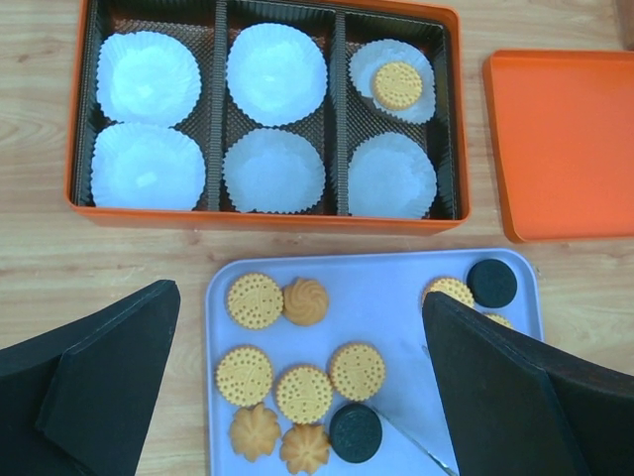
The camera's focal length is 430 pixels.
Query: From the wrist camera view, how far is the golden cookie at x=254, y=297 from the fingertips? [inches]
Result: 8.5 inches.
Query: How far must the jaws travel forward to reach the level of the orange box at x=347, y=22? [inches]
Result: 12.5 inches.
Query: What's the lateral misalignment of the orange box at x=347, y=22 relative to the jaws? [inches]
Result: 1.4 inches to the right.
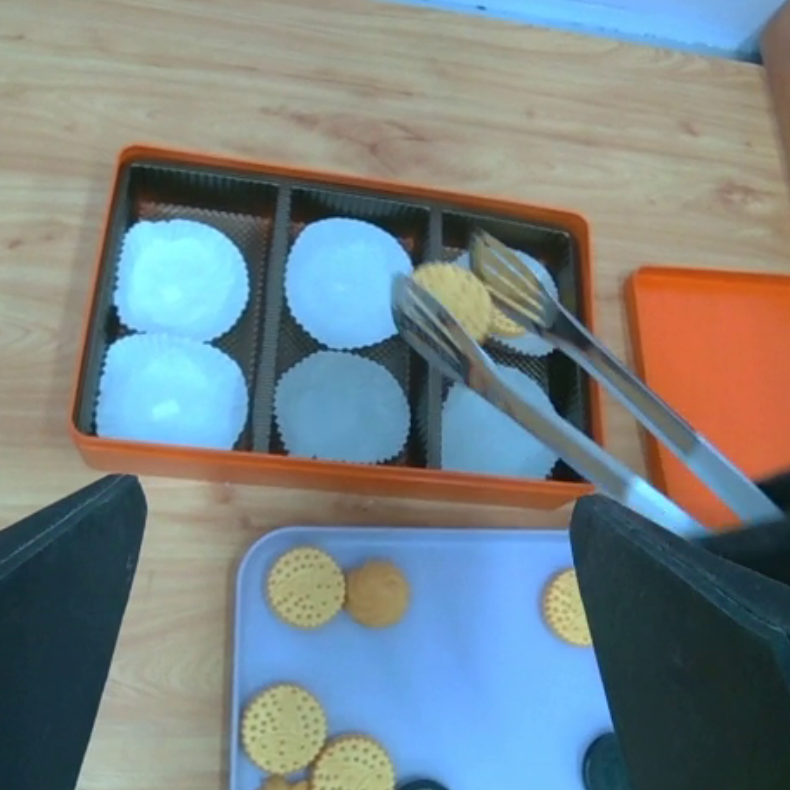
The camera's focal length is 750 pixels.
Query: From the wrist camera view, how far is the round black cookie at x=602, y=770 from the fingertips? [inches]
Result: 15.1 inches.
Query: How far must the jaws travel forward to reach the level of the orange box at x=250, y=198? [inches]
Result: 13.7 inches.
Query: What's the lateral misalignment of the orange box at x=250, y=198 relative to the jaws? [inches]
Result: 3.1 inches to the left.
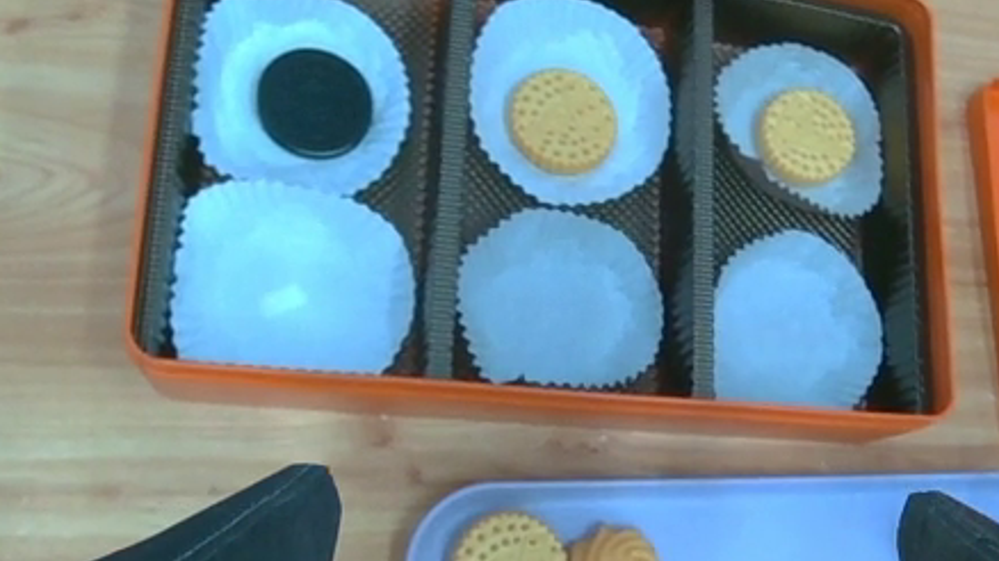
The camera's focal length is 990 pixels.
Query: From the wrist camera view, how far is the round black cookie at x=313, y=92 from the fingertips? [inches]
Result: 12.3 inches.
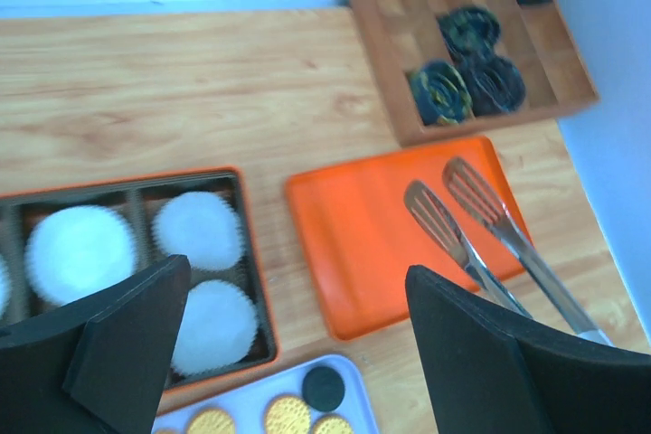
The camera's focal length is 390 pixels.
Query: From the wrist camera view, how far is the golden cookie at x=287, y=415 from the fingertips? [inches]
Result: 11.9 inches.
